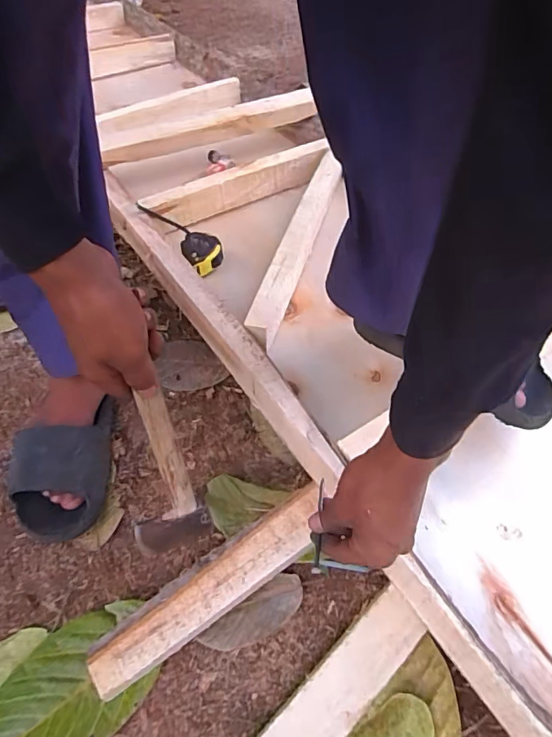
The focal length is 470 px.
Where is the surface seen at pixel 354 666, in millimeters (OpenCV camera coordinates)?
(77, 291, 463)

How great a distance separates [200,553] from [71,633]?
156 millimetres

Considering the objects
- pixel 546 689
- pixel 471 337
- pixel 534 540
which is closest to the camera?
pixel 471 337

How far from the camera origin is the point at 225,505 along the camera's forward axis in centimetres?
58.8

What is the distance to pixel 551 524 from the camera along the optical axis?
541mm

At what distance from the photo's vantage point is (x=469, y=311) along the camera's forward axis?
25.5 centimetres

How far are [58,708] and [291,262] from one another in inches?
24.00

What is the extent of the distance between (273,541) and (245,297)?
1.394 ft

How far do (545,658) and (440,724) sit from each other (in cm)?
12.0

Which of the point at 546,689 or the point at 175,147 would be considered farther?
the point at 175,147

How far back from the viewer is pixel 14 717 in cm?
45.4

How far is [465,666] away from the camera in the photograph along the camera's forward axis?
442mm

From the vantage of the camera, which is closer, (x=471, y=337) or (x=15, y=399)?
(x=471, y=337)

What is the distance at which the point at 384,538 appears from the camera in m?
0.371

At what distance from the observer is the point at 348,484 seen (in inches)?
15.05

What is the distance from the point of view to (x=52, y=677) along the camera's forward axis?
0.478 metres

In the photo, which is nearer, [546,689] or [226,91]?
[546,689]

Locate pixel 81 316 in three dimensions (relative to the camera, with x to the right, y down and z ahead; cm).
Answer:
(-13.7, -3.6, 33.4)

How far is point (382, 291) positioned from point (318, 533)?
0.242m

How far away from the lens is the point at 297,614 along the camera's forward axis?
1.733ft

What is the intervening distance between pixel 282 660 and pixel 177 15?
6.834 feet

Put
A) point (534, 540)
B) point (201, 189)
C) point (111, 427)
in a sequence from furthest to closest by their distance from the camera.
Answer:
1. point (201, 189)
2. point (111, 427)
3. point (534, 540)

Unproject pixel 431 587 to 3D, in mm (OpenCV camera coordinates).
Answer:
(146, 205, 444)
